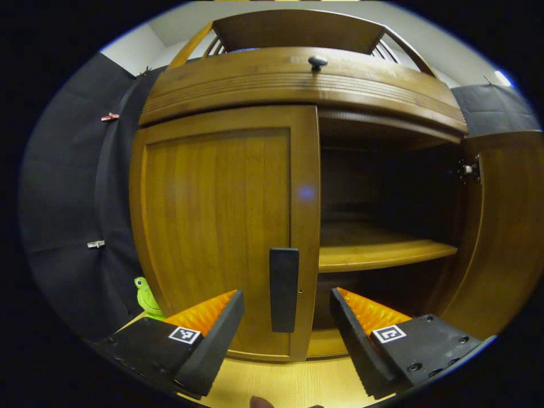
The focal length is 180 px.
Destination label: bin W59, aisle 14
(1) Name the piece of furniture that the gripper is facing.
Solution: A wooden cabinet
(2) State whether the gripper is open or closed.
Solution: The gripper is open, with a wide gap between its fingers.
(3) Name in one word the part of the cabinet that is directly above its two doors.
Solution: Drawer
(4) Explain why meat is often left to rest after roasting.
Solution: Resting lets the juices settle back through the meat, so it stays moister when it is sliced.
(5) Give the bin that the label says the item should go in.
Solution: The item should go in bin W59.
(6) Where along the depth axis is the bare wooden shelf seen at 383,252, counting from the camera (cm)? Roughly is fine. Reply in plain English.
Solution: Approximately 23 centimeters.
